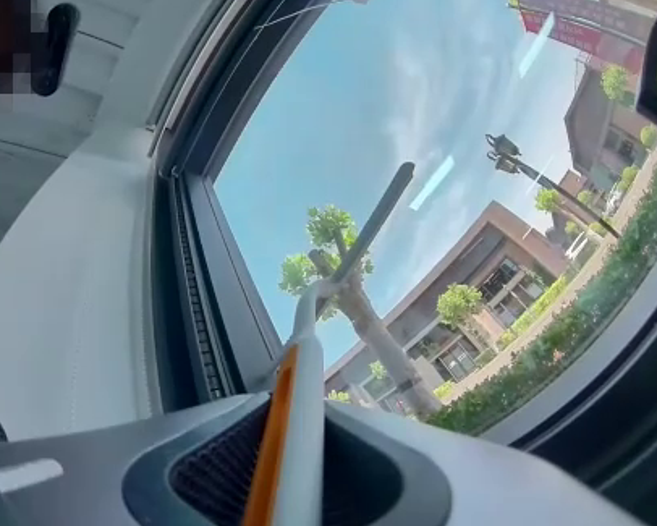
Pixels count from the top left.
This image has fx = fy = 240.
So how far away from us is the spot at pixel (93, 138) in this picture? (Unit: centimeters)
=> 52.4 cm
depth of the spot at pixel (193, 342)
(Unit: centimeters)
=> 23.8 cm
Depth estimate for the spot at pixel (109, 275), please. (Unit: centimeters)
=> 27.6 cm
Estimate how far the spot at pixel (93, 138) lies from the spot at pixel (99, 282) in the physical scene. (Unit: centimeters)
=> 66.3 cm
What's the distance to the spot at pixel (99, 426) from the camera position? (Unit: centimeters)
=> 14.2 cm
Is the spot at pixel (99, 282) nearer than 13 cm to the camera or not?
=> no
